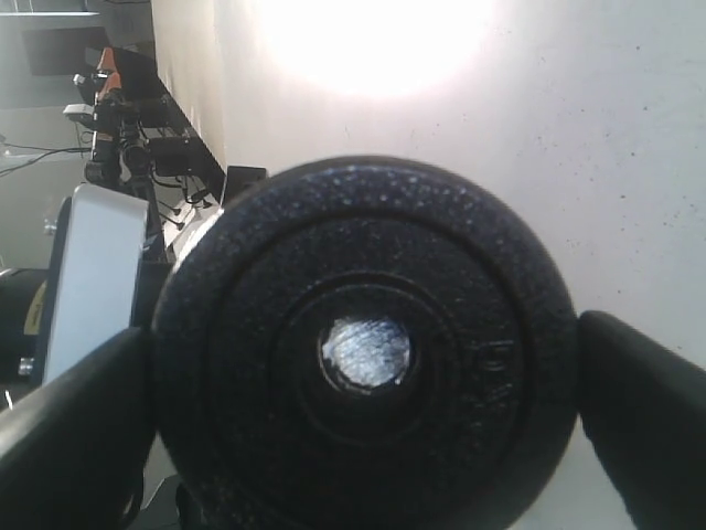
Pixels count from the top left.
1. I want to know how far the point at (648, 138) is from the black plate at (441, 265).
0.160 meters
2. How far away does the black plate at (441, 265) sit from the point where this was shot?
0.092 meters
3. Estimate depth: the point at (456, 304).
0.092 meters
4. Compute the depth of the point at (630, 370) in camera coordinates.
0.085 meters
5. What distance separates the point at (408, 299) from the camera?
0.092 meters
